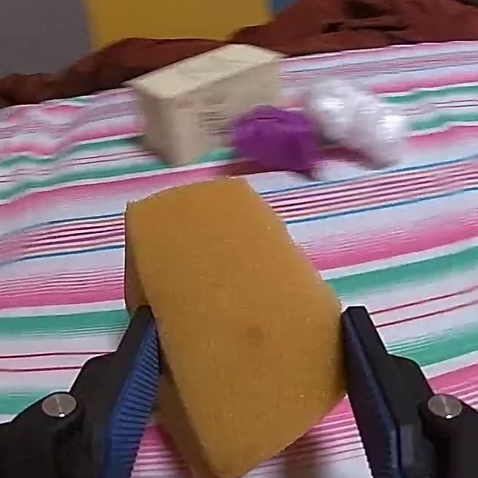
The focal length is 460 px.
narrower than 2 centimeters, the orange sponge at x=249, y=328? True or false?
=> false
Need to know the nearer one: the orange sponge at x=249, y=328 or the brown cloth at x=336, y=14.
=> Going with the orange sponge.
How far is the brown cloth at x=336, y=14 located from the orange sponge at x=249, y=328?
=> My estimate is 564 millimeters.
